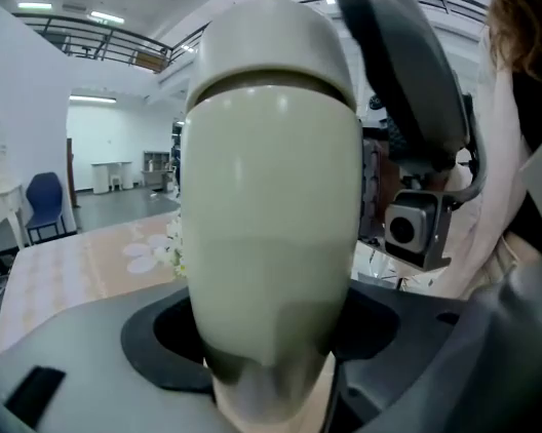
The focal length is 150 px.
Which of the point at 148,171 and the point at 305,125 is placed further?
the point at 148,171

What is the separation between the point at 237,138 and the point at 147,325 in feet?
0.638

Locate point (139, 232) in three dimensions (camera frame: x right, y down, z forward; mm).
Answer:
(-409, 59, 393)

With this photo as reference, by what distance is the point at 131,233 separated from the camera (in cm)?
37.6

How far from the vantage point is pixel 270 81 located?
100mm

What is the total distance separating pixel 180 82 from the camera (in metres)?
1.959

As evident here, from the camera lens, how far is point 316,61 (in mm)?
98

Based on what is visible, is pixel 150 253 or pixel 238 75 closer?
pixel 238 75

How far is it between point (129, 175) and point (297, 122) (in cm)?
482.8

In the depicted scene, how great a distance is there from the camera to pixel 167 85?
6.907ft

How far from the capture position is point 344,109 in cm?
10.4

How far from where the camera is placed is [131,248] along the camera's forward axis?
316mm

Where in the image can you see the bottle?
(273, 196)

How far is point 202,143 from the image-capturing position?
0.099 meters

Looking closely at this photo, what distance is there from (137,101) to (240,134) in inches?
206.81

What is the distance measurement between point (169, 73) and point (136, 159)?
8.329ft

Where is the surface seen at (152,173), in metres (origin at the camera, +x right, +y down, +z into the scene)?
(-3.492, -1.194, 3.734)

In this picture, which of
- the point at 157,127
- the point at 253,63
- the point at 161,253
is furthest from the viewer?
the point at 157,127
